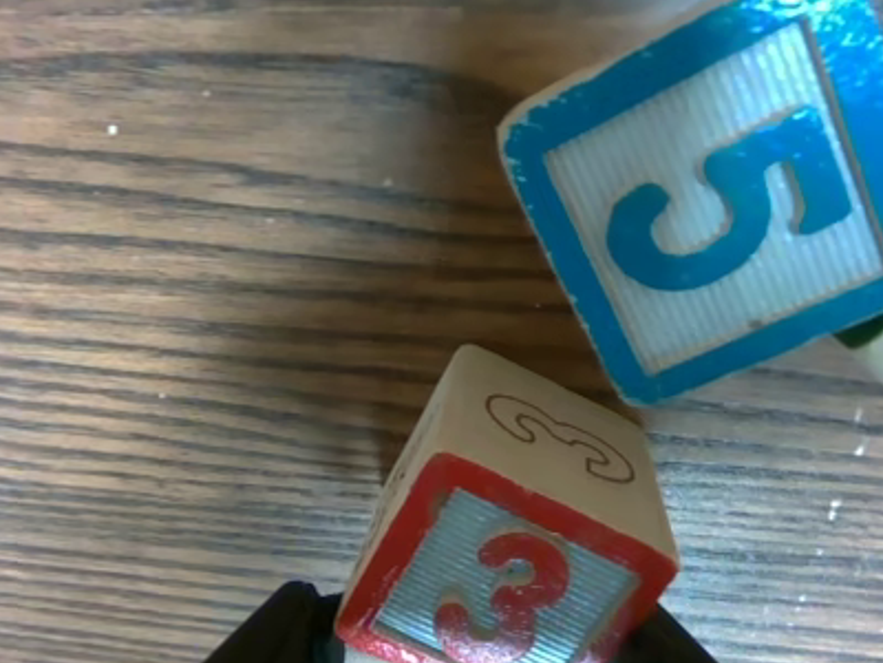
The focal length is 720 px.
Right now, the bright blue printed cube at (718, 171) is 7cm from the gripper tips.
